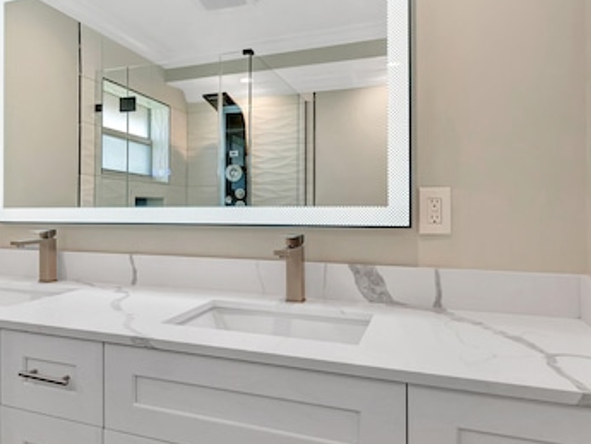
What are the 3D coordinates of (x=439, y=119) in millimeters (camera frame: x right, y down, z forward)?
(380, -283, 1466)

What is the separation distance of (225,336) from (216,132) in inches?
29.0

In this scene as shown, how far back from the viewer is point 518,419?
0.90 metres

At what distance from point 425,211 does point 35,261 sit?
1412 mm

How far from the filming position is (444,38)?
1.45 metres

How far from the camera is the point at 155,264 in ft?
5.53

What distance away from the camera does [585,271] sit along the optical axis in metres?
1.39

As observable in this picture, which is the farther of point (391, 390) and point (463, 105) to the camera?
point (463, 105)

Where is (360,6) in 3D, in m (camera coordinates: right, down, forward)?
(0.18, -0.62, 1.48)

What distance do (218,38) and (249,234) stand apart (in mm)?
630

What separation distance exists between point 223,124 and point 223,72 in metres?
0.16

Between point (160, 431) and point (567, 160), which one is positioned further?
point (567, 160)

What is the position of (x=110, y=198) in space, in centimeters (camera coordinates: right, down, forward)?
(-67, -9, 174)

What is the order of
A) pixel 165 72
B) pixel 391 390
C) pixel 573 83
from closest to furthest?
pixel 391 390 < pixel 573 83 < pixel 165 72

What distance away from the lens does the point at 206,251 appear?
1668 mm

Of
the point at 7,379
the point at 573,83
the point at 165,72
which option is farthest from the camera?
the point at 165,72

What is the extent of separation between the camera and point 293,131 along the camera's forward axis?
153 cm

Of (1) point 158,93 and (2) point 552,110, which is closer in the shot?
(2) point 552,110

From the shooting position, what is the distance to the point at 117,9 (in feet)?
5.58

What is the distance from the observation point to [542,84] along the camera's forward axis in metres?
1.40

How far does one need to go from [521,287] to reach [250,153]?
816mm

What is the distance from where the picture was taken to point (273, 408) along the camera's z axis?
3.27 feet

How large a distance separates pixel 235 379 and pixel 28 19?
1667 millimetres
